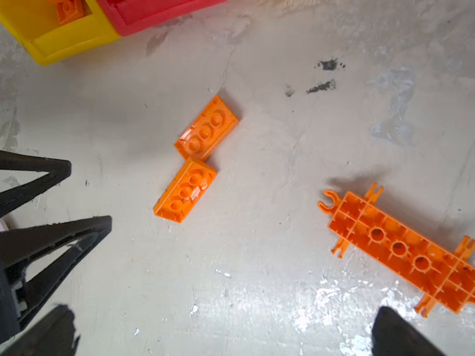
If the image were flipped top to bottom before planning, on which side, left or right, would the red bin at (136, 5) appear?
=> left
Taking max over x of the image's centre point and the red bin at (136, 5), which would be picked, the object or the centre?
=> the centre
